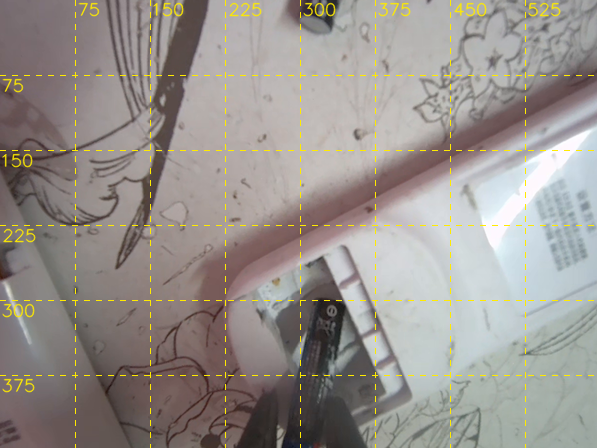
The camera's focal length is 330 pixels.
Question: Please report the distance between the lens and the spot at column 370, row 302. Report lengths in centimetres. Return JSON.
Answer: {"result_cm": 9.4}

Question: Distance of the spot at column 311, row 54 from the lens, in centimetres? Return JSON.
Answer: {"result_cm": 9.6}

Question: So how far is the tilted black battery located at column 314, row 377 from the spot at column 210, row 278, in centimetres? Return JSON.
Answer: {"result_cm": 4.2}

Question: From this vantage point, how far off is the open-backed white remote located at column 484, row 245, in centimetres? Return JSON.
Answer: {"result_cm": 9.5}

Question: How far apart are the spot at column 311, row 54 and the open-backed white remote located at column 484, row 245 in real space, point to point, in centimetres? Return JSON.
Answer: {"result_cm": 7.2}

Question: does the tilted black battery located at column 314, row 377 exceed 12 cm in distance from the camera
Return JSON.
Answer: {"result": false}

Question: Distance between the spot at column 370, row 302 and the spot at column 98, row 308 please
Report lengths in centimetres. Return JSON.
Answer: {"result_cm": 8.4}

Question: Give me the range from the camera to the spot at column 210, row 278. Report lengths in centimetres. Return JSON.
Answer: {"result_cm": 10.5}

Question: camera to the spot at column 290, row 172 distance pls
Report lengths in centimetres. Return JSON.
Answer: {"result_cm": 10.1}

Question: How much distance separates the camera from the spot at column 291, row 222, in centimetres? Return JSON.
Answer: {"result_cm": 10.4}

